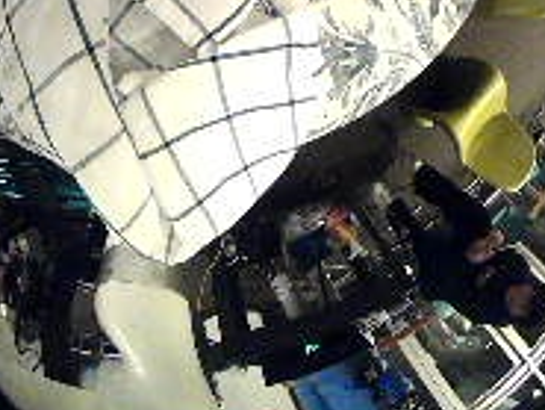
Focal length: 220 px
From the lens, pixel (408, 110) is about 1.2 m away.
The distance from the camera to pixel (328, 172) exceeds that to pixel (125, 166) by 1.3 m.
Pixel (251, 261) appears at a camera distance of 1.5 m.
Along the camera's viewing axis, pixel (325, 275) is 1.4 m out.
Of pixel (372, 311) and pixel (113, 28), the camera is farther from pixel (372, 311).
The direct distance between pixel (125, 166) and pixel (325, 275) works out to 1.4 m.
